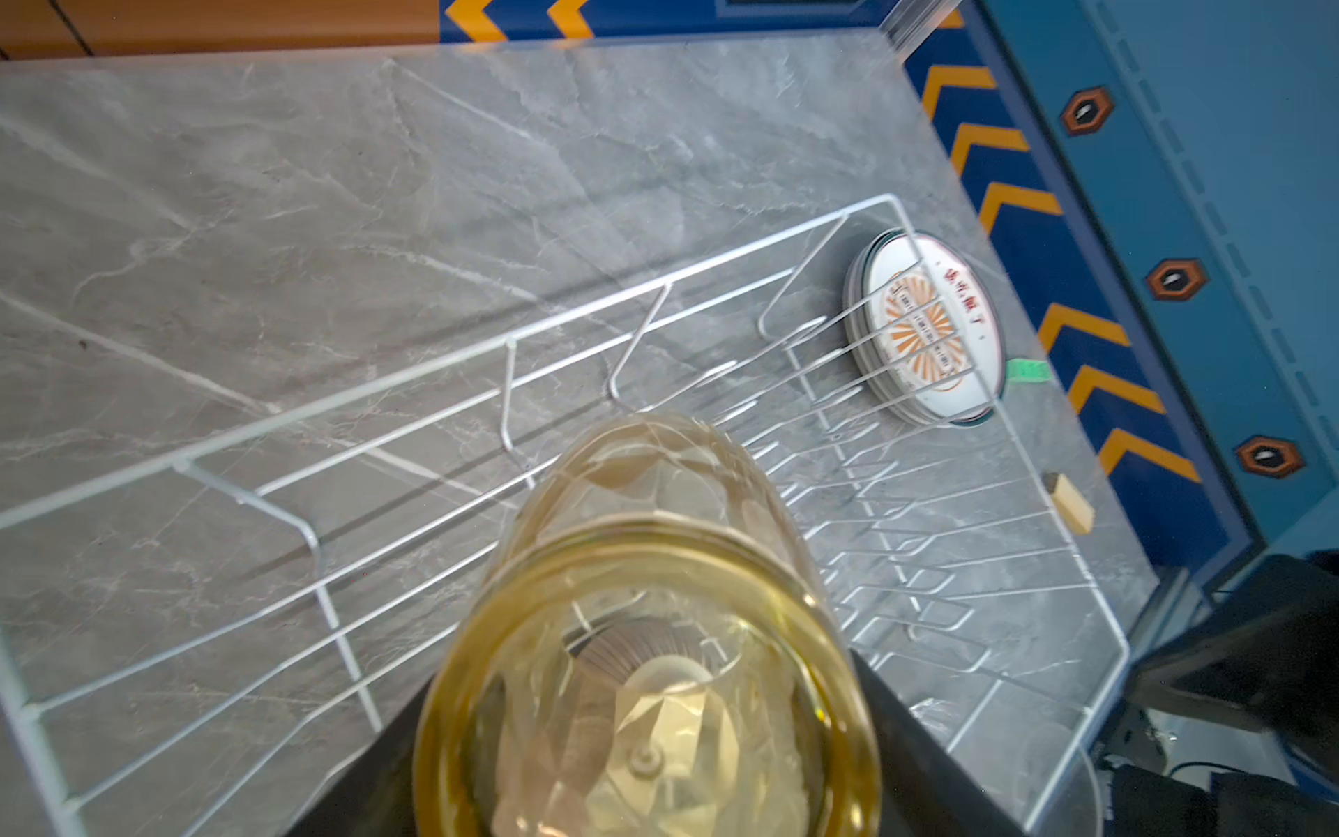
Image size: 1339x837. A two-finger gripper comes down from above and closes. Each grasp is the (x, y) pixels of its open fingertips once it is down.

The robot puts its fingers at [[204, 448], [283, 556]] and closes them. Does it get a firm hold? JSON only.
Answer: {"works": true}

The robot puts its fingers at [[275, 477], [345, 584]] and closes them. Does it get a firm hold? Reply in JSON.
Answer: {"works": false, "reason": "slips"}

